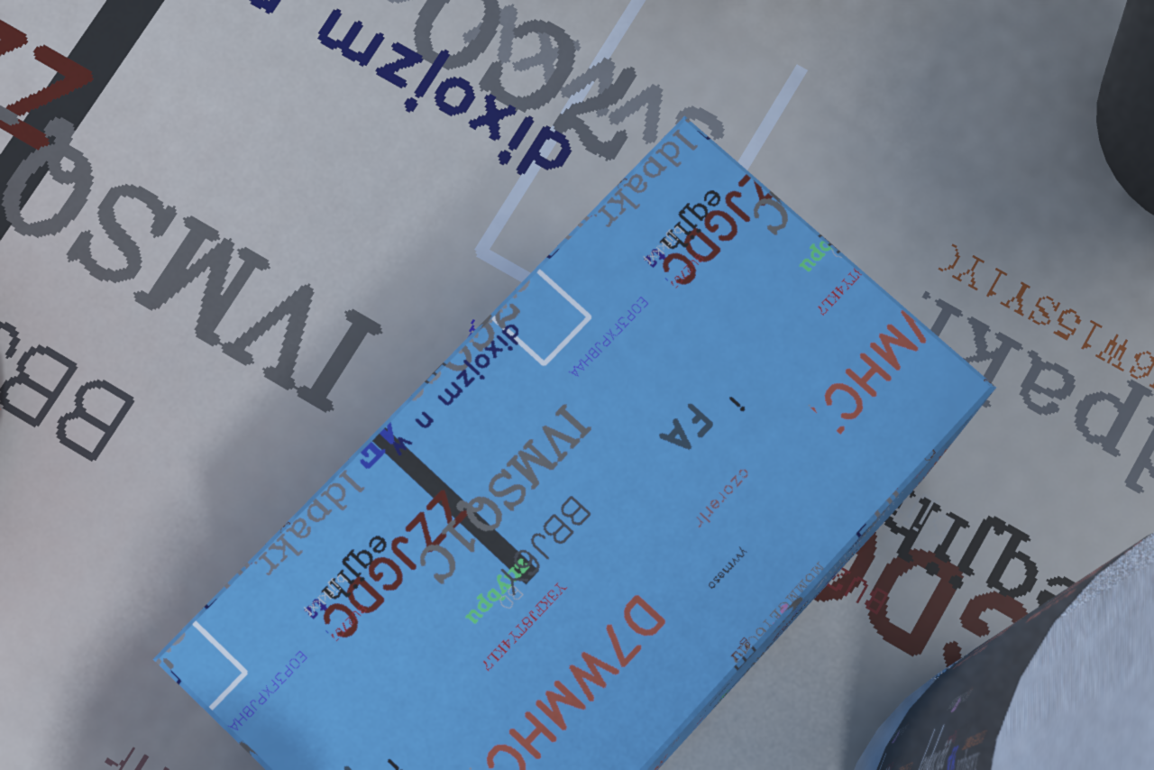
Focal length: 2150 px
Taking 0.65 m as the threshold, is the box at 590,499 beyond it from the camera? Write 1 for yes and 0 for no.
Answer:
0
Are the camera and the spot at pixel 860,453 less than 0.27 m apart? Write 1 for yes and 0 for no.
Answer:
0
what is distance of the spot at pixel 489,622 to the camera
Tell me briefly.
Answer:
0.330 m or so.
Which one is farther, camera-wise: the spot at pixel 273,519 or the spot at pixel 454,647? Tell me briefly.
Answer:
The spot at pixel 273,519, it's more distant.
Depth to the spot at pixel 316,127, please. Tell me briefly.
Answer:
The spot at pixel 316,127 sits about 0.429 m away.
